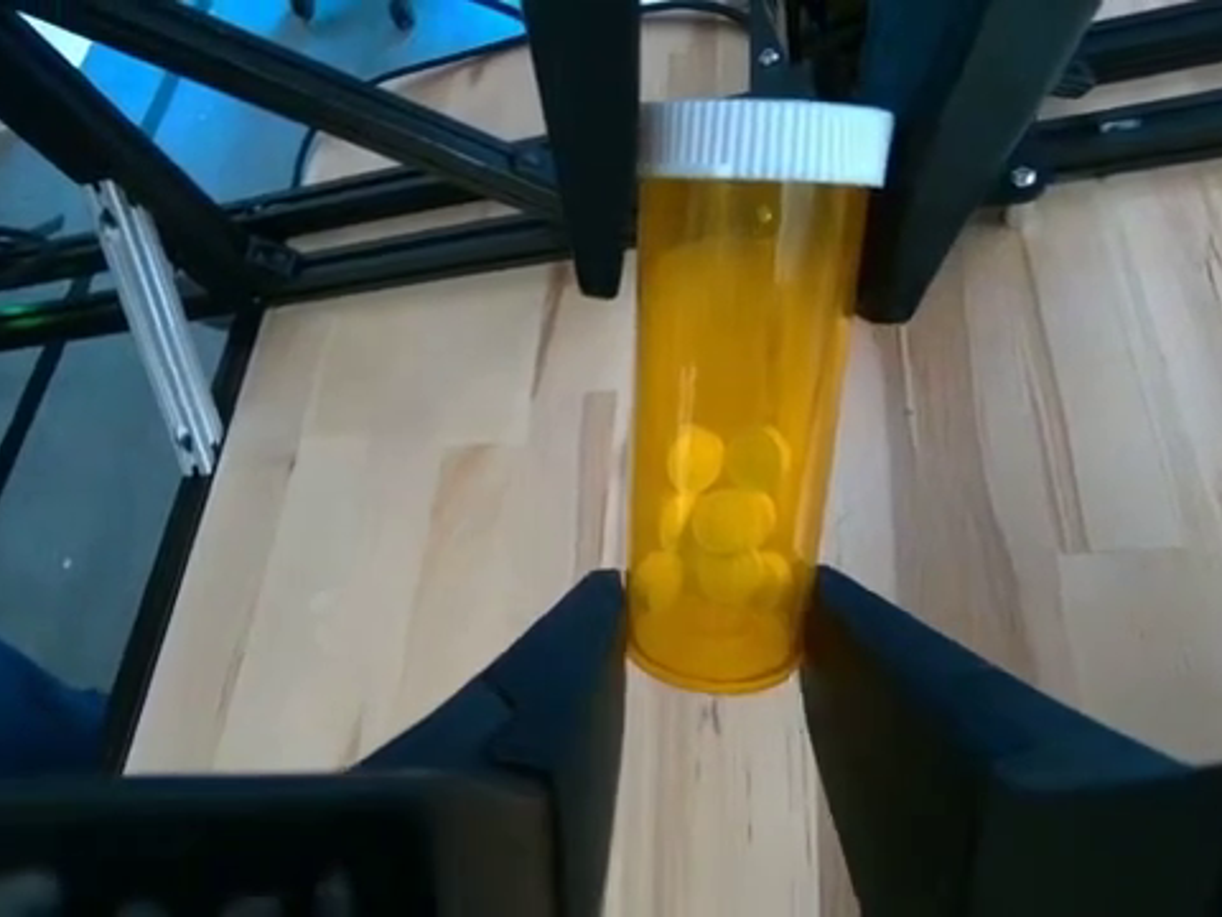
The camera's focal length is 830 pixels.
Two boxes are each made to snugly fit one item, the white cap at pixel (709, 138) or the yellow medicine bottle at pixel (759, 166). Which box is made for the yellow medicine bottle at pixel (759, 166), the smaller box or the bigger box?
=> the bigger box
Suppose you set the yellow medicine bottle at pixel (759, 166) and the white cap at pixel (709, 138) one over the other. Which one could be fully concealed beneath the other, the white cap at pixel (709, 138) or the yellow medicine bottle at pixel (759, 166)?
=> the white cap
